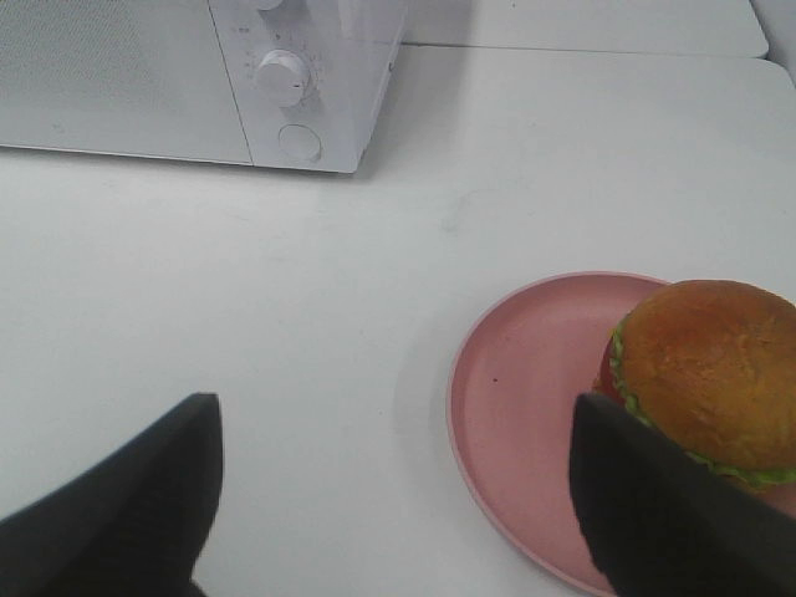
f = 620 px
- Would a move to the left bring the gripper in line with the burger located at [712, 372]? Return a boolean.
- False
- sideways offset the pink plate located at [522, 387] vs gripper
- Right: 0.09 m.
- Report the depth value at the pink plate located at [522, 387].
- Around 0.40 m.
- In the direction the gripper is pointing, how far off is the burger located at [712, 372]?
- Around 0.16 m.
